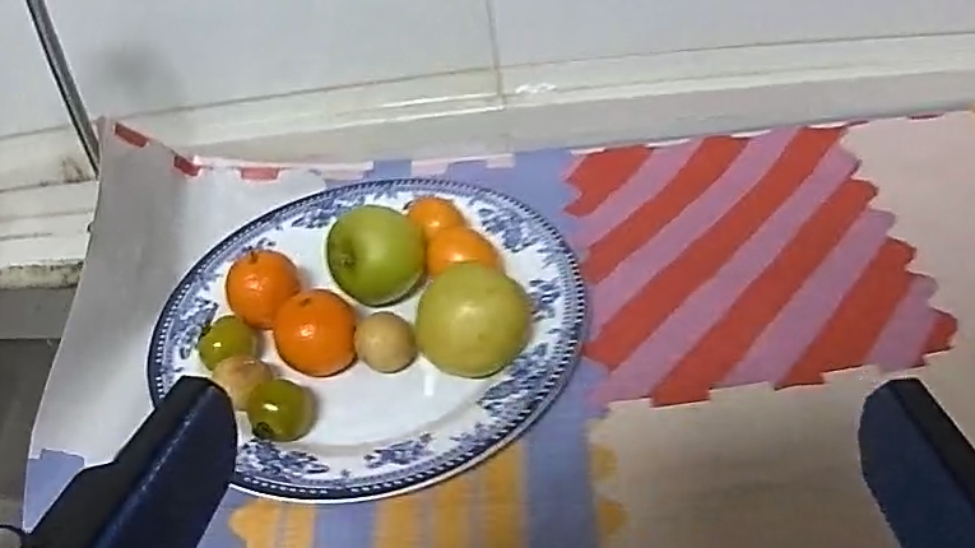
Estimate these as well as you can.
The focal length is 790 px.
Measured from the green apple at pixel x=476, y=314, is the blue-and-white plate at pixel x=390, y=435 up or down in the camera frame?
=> down
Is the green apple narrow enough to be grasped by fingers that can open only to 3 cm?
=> no
